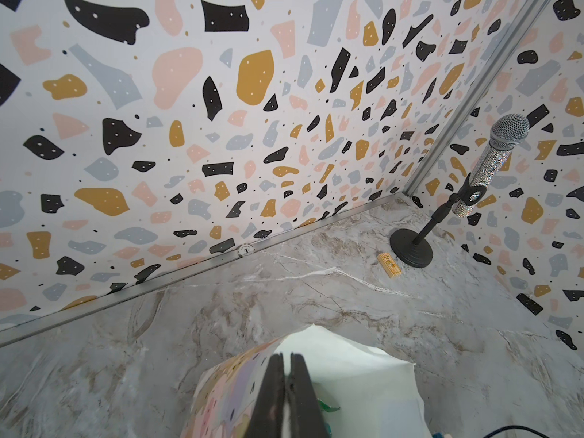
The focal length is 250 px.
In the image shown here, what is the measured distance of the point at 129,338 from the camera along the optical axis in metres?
0.39

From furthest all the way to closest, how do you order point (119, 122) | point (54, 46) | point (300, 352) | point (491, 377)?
1. point (491, 377)
2. point (119, 122)
3. point (54, 46)
4. point (300, 352)

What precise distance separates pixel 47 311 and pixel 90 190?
24.3 cm

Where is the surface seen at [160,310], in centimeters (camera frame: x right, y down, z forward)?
(-23.3, 15.2, 42.6)

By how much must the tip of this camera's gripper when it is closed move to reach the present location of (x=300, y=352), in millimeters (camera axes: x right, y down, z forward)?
(6, 23, 59)

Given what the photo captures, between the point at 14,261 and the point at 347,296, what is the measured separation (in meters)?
0.54

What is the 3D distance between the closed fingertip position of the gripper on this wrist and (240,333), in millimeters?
375

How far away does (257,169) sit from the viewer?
448mm

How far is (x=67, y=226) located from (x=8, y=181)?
80 mm

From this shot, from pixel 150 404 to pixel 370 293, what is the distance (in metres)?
0.44

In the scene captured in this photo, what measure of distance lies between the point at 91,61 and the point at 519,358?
0.85 meters

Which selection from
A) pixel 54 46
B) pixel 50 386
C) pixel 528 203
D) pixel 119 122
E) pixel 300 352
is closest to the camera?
pixel 300 352

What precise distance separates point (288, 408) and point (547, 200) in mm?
825

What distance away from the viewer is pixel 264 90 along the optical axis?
1.166 ft

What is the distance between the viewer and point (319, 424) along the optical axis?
0.06 m

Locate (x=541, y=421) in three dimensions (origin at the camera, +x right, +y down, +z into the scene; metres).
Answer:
(0.467, 0.353, 0.440)

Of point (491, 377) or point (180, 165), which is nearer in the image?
point (180, 165)

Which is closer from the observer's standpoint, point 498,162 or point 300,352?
point 300,352

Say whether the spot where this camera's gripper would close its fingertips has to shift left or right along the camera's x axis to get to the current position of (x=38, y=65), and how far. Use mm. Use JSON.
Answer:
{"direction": "left", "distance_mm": 221}

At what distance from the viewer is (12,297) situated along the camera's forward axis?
0.34 m

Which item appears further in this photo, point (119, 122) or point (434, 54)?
point (434, 54)

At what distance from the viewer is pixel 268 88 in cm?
35.7

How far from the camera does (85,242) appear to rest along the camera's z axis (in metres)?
0.35

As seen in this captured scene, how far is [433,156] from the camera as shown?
77.0cm

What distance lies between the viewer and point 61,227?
321mm

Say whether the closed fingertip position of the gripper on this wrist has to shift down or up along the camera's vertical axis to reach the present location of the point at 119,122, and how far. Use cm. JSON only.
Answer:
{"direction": "up", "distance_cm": 15.8}

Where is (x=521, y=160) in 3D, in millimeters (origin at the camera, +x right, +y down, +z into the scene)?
(575, -135, 626)
